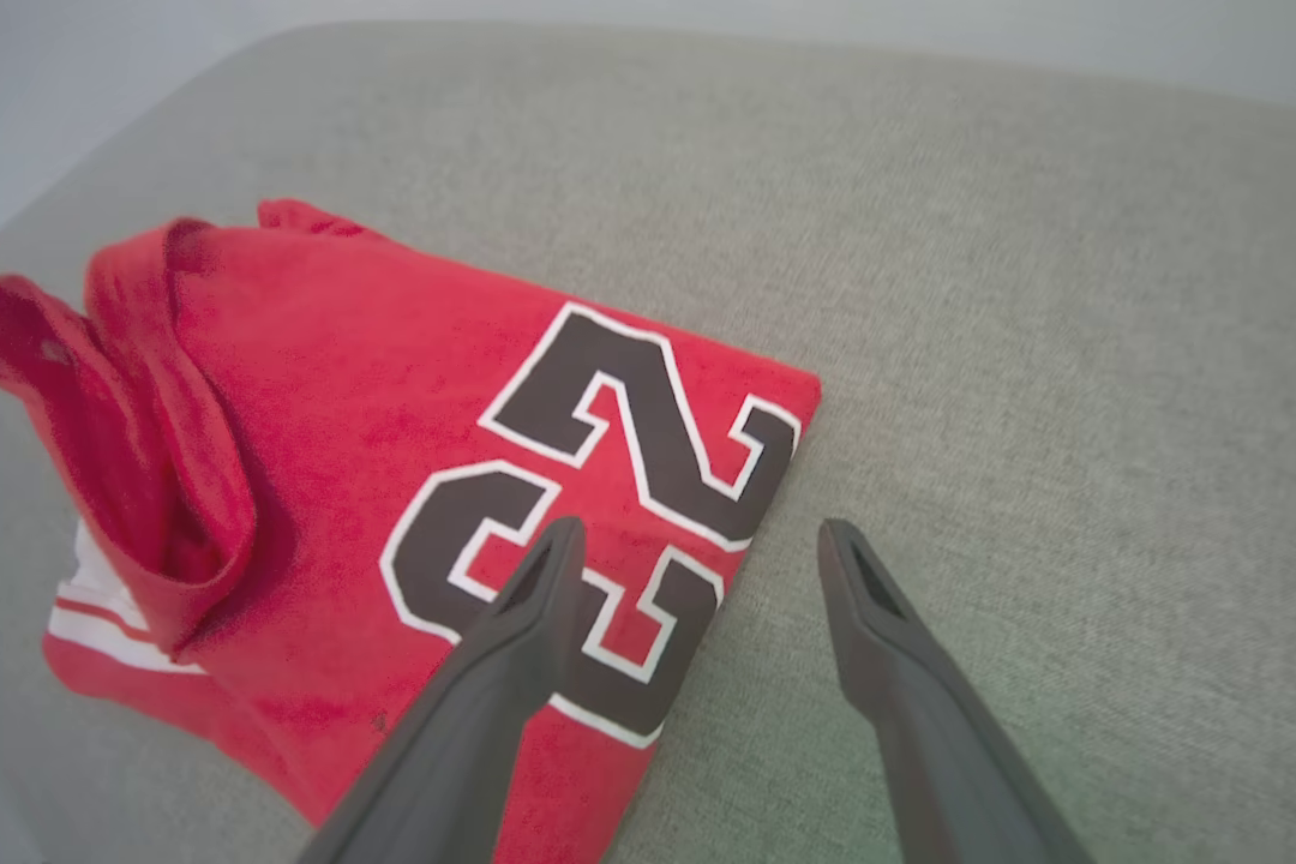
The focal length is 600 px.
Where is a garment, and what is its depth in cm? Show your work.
Location: (329, 406)
Endpoints: (253, 770), (426, 256)
Apparent size = √((426 - 253)² + (770 - 256)²) = 542 px
Physical size ≈ 14.4 cm
Distance from the camera = focal length × physical size / apparent size = 600 × 14.4 / 542 = 15.9 cm
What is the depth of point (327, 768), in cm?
13.1
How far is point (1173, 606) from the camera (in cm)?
14.4
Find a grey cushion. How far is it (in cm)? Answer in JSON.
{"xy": [1108, 280], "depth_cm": 19.4}
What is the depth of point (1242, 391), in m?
0.168
